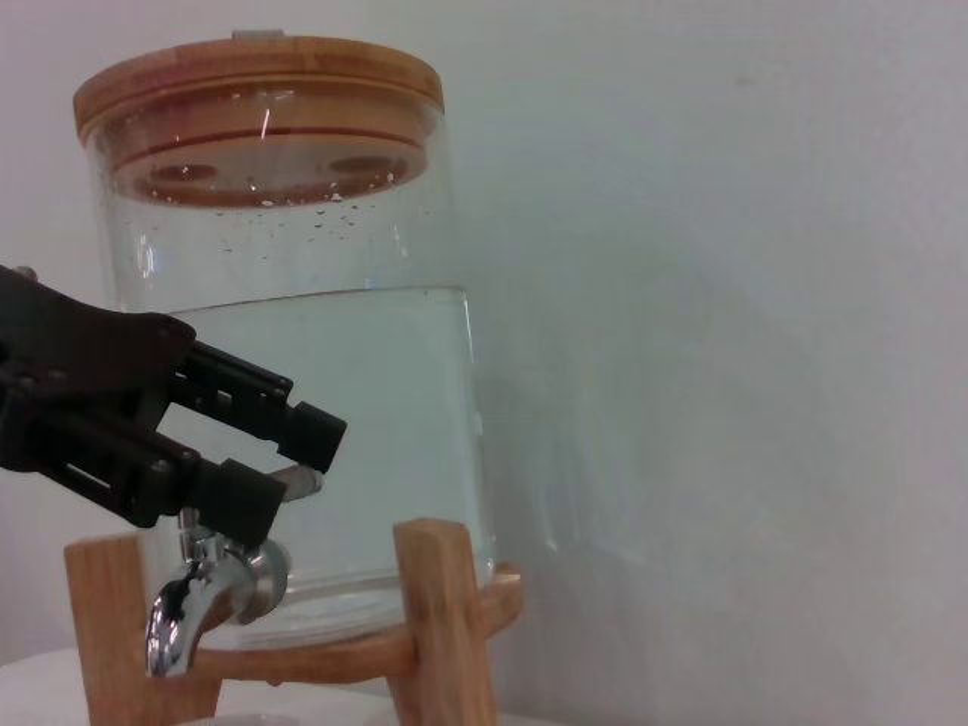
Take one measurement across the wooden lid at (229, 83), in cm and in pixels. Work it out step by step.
Physical span: about 13.8 cm
Opposite edges: (75, 98), (428, 65)
Span in the image = sqrt((428 - 75)^2 + (98 - 65)^2) = 355 px
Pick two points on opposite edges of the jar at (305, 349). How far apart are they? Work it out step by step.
Physical span: about 22.2 cm
Opposite edges: (245, 38), (361, 632)
Span in the image = sqrt((361 - 245)^2 + (632 - 38)^2) = 605 px
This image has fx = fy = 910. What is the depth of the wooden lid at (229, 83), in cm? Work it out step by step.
Distance = focal length * physical span / span in the image = 910 * 13.8 / 355 = 35.4 cm
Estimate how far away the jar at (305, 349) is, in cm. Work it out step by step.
Distance = focal length * physical span / span in the image = 910 * 22.2 / 605 = 33.4 cm
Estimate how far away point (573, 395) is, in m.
0.482
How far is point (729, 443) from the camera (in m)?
0.436
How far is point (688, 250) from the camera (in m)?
0.437
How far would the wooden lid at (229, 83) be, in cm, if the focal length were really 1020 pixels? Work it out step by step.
Distance = focal length * physical span / span in the image = 1020 * 13.8 / 355 = 39.7 cm
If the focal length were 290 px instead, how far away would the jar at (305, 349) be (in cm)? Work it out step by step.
Distance = focal length * physical span / span in the image = 290 * 22.2 / 605 = 10.6 cm
